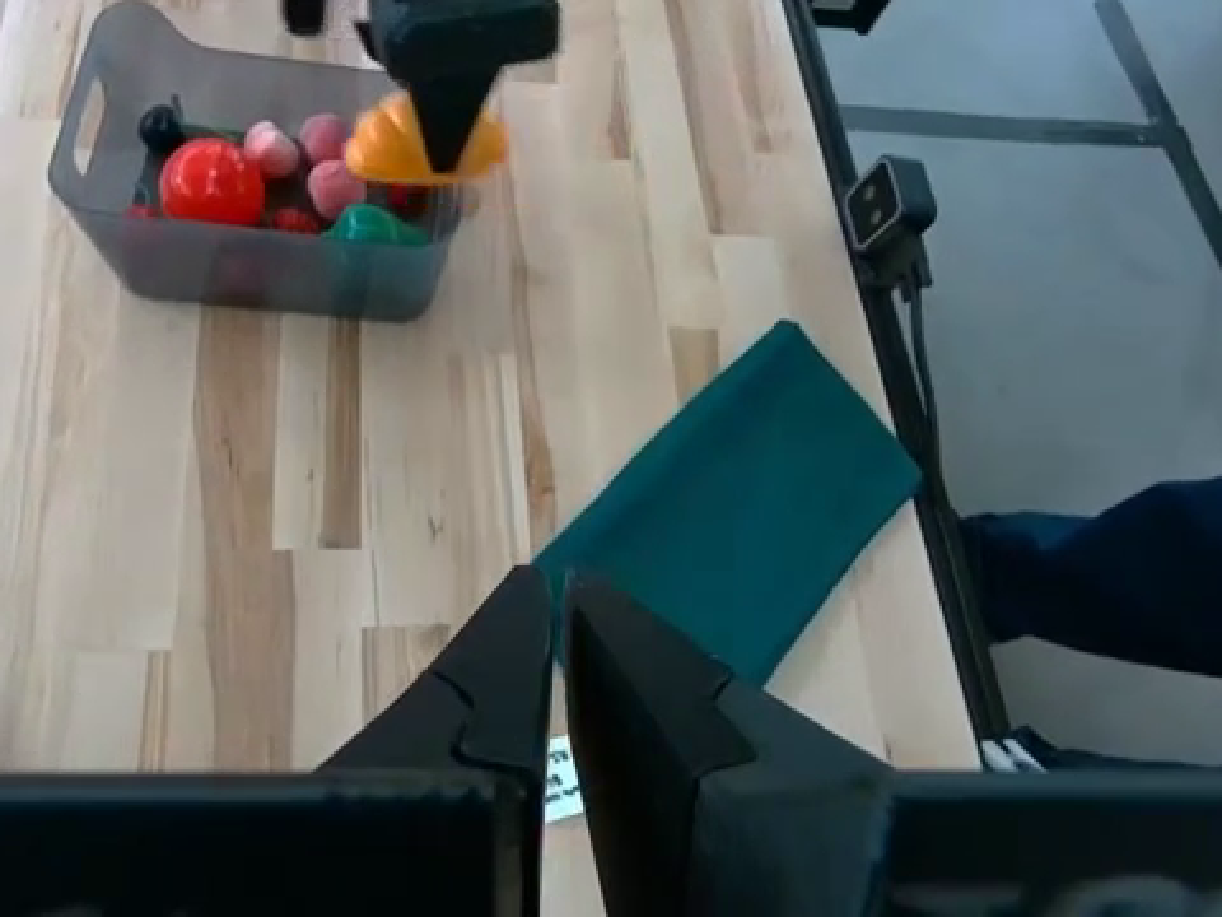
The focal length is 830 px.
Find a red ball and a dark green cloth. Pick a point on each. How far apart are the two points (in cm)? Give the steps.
Red ball: pixel (210, 177), depth ~ 43.6 cm
Dark green cloth: pixel (729, 526), depth ~ 44.3 cm
Gap across the image ~ 33.3 cm
Depth gap = 44.3 - 43.6 = 0.7 cm
Distance = sqrt(gap across the image**2 + depth gap**2) = sqrt(33.3**2 + 0.7**2) = 33.3 cm
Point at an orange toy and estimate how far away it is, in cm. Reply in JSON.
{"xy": [383, 154], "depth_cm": 35.5}
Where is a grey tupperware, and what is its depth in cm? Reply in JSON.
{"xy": [197, 263], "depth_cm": 41.7}
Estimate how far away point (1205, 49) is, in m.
2.120
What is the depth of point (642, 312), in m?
0.498
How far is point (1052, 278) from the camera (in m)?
1.743
